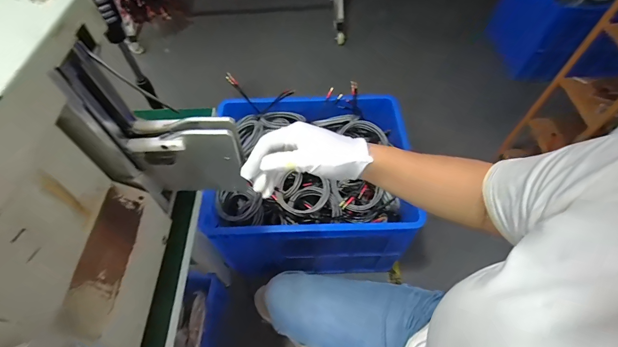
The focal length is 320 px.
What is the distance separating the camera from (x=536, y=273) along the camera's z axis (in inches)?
8.67

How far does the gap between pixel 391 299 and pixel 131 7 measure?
1.84 m

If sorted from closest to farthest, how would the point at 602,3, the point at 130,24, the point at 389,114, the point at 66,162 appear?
the point at 66,162 < the point at 389,114 < the point at 602,3 < the point at 130,24

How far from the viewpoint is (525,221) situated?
0.27 m

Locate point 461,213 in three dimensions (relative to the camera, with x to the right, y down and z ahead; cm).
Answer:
(19.1, 5.0, 39.7)

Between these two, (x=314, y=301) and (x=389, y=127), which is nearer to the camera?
(x=314, y=301)

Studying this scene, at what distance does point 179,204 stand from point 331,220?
495 mm

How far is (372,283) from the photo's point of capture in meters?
0.59

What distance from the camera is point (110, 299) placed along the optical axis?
29.9 cm

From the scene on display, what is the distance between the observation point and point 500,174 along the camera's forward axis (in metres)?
0.33

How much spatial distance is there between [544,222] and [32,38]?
0.39 m

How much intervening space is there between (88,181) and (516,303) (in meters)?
0.38

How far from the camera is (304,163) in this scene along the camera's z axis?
34.2 cm

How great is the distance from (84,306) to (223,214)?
0.60 metres

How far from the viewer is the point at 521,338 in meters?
0.21

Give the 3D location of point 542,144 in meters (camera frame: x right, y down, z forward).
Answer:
(0.831, -0.104, 1.127)

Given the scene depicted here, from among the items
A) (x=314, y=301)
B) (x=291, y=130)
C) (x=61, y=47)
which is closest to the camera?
(x=61, y=47)

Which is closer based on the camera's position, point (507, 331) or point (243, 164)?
point (507, 331)

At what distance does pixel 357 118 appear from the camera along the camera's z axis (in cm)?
93.9

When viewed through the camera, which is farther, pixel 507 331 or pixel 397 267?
pixel 397 267

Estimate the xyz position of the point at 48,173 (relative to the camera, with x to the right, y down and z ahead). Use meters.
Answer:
(-0.217, 0.000, 0.265)

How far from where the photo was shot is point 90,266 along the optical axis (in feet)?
0.98

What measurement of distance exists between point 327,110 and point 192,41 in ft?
4.48
